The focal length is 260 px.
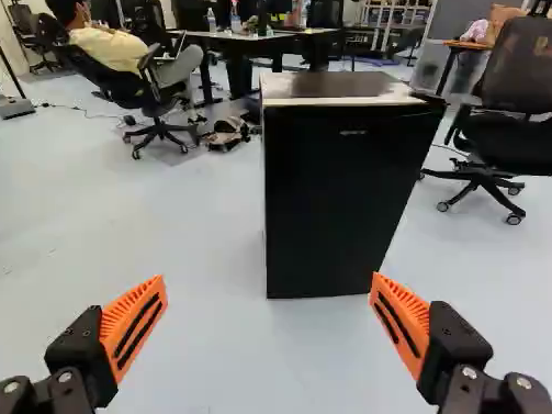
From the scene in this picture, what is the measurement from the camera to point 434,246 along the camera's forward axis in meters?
1.384

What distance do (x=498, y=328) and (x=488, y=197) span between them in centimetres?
107.1

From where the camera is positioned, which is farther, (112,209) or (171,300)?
(112,209)

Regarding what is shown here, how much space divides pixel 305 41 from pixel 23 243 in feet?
8.075

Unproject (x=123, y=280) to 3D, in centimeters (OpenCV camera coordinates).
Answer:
(-71.3, 34.6, 117.7)

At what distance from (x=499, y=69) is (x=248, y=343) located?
1.911m

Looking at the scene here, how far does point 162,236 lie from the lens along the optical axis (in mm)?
1416

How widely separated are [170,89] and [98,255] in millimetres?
1282

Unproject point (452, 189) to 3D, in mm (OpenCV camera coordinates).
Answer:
(1219, -116, 1841)

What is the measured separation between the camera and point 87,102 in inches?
137.81

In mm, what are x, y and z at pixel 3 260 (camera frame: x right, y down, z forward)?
(-1411, 278, 1270)

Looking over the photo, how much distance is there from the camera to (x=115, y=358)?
11.6cm

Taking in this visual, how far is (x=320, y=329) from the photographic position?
3.278 feet

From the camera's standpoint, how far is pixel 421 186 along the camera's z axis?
1873 millimetres

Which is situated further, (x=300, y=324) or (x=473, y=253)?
(x=473, y=253)

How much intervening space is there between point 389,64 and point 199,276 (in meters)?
5.673

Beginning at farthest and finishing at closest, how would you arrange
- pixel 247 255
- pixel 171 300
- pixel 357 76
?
pixel 247 255
pixel 171 300
pixel 357 76

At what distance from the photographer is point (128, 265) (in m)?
1.248

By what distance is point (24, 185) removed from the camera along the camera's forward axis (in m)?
1.859

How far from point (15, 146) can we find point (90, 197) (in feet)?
4.942

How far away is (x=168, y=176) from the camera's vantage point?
1.951 meters

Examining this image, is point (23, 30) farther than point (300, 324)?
Yes

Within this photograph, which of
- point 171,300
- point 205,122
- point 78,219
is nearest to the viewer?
point 171,300
